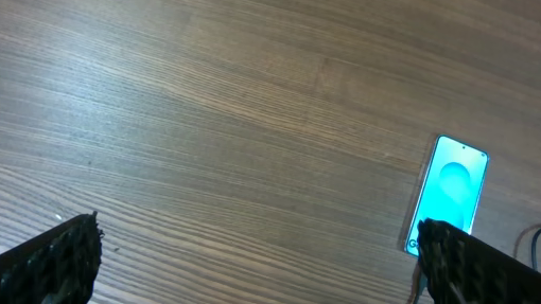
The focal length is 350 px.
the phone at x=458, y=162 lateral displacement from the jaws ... right by 0.23 m
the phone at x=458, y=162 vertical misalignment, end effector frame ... down by 0.16 m
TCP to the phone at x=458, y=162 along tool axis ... 0.27 m
